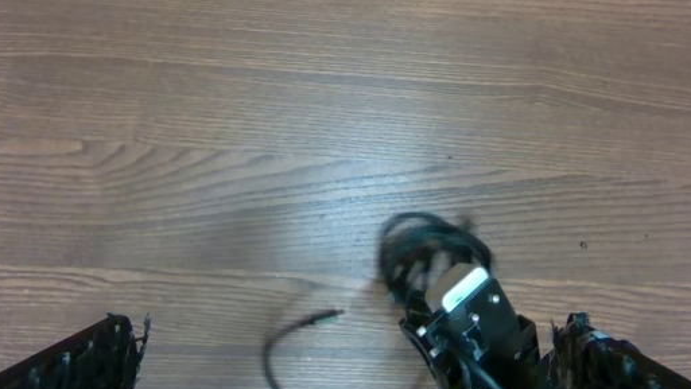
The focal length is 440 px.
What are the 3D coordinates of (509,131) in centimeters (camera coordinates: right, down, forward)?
(18.6, -7.1, 48.9)

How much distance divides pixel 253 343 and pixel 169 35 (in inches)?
12.90

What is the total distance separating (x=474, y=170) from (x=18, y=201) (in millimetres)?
461

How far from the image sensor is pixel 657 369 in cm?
7.1

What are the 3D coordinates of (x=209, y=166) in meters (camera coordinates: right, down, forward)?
(-0.138, -0.029, 0.446)

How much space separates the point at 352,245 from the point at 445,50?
243mm

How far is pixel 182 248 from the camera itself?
43.4 centimetres

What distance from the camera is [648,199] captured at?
0.500 meters

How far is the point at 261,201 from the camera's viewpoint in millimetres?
449

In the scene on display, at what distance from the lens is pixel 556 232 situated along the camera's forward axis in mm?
482

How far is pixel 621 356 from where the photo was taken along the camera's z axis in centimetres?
7.6

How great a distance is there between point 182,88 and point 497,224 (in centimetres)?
36.4

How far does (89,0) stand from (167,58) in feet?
0.329

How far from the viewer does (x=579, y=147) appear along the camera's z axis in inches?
19.56

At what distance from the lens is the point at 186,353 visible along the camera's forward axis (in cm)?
42.4

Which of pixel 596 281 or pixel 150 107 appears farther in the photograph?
pixel 596 281

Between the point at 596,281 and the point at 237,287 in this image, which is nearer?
the point at 237,287

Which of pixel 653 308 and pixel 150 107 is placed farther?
pixel 653 308

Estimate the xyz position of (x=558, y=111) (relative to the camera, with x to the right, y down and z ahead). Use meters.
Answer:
(0.247, -0.097, 0.499)

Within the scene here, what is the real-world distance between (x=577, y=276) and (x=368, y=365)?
0.820 ft

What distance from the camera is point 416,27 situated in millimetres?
490
